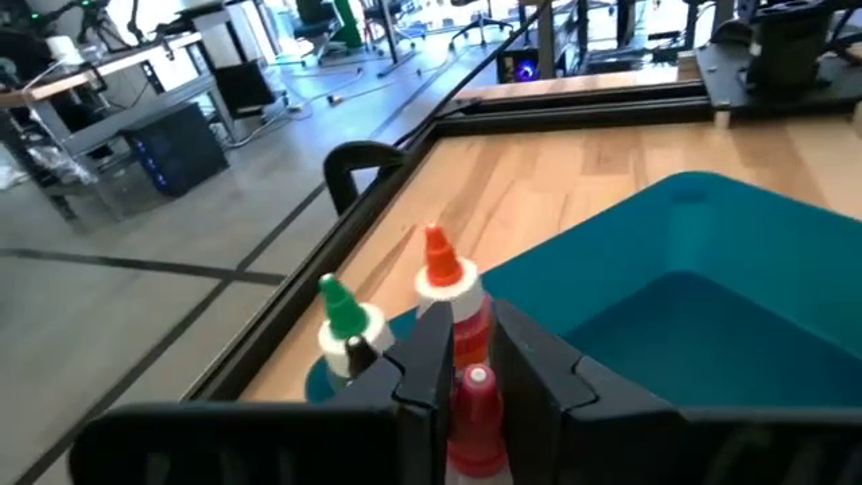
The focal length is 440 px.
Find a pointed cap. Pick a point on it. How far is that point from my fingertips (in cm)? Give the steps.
Where the fingertips would meet: at (474, 323), depth ~ 11.0 cm
Pointed cap: at (441, 260), depth ~ 16.4 cm
Forward = object depth - fingertip depth = 16.4 - 11.0 = 5.4 cm
Right of the fingertips ~ -0.7 cm
Down from the fingertips ~ -1.4 cm
Total distance = sqrt(forward**2 + right**2 + down**2) = sqrt(5.4**2 + (-0.7)**2 + (-1.4)**2) = 5.6 cm
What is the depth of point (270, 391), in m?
0.28
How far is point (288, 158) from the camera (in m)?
3.05
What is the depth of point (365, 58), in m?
4.77
